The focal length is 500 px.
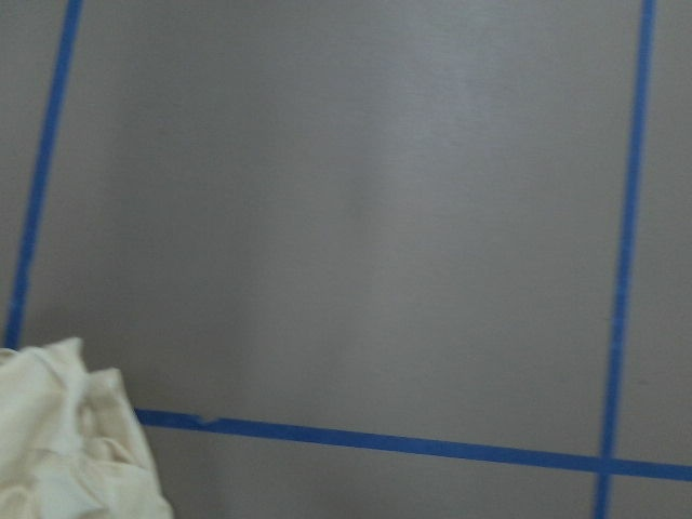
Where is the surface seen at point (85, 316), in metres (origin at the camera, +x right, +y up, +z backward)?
(-0.169, -0.038, -0.322)

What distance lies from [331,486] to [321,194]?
0.191m

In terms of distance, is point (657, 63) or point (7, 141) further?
point (657, 63)

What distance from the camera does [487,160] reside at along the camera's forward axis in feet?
1.133

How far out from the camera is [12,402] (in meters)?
0.310

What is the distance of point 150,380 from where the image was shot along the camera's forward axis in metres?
0.320

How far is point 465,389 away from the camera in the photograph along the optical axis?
33.0cm

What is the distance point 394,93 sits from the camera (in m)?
0.346

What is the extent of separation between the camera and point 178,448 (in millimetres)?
318

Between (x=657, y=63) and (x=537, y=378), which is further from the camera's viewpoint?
(x=657, y=63)

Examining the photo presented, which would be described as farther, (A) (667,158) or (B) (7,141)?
(A) (667,158)

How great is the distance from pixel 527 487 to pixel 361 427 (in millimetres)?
115

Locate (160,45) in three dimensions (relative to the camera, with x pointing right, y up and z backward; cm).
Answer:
(-12.8, 14.5, -34.1)

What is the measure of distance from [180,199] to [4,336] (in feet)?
0.461

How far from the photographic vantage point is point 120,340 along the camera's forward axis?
322 mm

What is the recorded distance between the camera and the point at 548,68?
0.353 meters

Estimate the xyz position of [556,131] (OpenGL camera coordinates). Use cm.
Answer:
(14.6, 8.9, -35.0)

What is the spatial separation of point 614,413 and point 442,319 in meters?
0.131

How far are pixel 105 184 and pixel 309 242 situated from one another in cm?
14.1

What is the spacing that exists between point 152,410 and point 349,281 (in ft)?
0.493

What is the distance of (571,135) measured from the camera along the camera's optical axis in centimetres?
35.0
